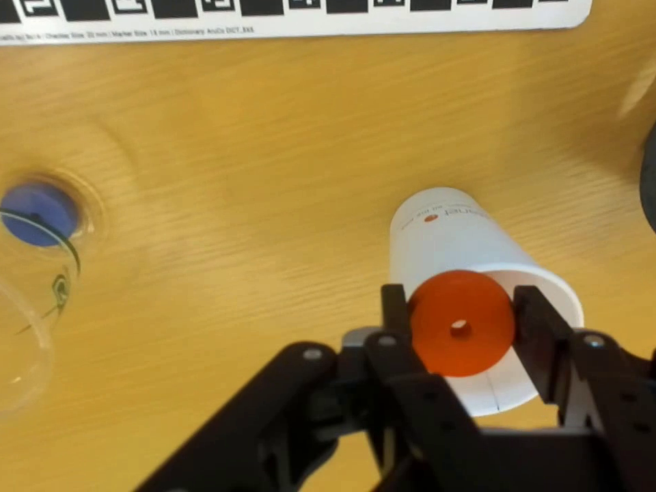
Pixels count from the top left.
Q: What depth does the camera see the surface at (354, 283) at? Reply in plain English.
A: Along the camera's viewing axis, the surface at (354, 283) is 0.33 m out.
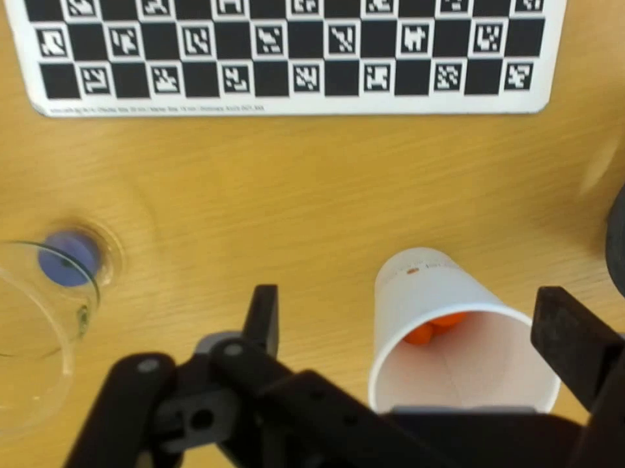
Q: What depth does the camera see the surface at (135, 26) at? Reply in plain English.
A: Along the camera's viewing axis, the surface at (135, 26) is 0.26 m out.
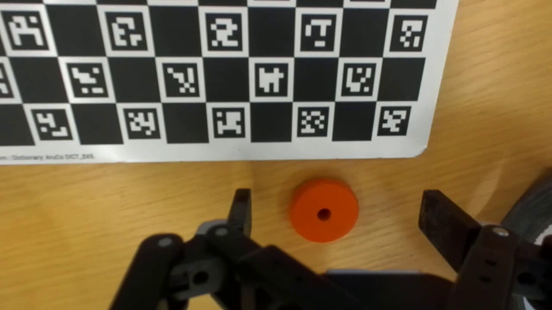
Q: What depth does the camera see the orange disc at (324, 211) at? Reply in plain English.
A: Along the camera's viewing axis, the orange disc at (324, 211) is 0.17 m out.
